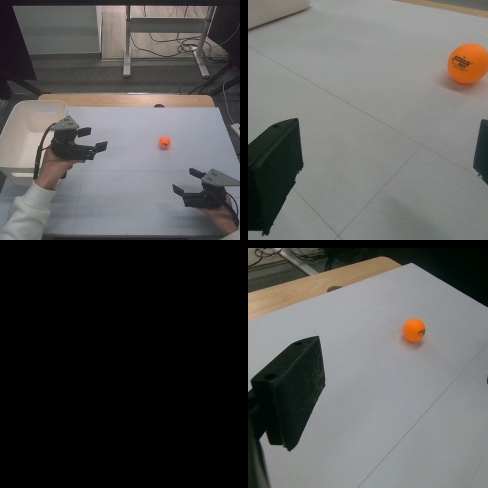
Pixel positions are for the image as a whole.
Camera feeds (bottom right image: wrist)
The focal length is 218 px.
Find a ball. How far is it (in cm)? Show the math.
Location: (413, 329)
Endpoints: (414, 318), (414, 343)
Span in pixels = 343 − 318 = 25 px
Real span ≈ 4.3 cm
Distance from the camera = focal length × real span ÷ span in pixels = 218 × 4.3 ÷ 25 = 37.5 cm
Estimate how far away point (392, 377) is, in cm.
33.0
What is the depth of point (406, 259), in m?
1.48
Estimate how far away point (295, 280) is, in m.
0.48
